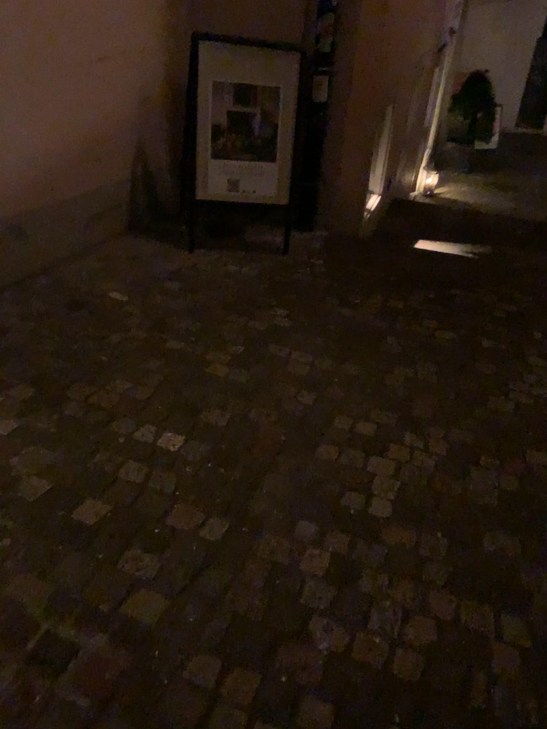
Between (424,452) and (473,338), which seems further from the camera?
(473,338)

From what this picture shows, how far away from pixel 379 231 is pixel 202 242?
142cm

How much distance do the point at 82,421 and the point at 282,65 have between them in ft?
7.78

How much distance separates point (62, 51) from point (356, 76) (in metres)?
1.84

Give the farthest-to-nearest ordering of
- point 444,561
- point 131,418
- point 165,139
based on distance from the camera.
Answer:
point 165,139 > point 131,418 > point 444,561

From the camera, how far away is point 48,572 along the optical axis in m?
1.52

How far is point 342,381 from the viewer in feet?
8.16

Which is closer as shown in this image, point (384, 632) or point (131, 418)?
point (384, 632)

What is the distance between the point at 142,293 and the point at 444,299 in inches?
65.6

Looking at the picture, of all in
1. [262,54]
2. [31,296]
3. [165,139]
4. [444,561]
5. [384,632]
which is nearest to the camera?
[384,632]

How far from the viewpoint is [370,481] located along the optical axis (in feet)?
6.41

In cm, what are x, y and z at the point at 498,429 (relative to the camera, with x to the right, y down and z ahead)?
(85, 28, 227)

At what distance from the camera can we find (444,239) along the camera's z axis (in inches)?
174

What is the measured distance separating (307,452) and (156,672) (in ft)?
2.96

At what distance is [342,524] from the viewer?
1.77 meters

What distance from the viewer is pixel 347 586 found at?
1.57m

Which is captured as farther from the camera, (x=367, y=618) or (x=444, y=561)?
(x=444, y=561)

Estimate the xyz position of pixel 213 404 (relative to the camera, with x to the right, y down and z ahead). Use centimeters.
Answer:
(-22, 18, 224)

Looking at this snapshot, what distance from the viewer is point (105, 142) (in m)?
3.25

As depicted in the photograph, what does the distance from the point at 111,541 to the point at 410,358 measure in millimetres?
1592

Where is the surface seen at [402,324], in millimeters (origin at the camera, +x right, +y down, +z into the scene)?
(651, -161, 3047)

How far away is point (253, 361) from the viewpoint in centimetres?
255

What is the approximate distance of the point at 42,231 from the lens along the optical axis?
9.68 ft
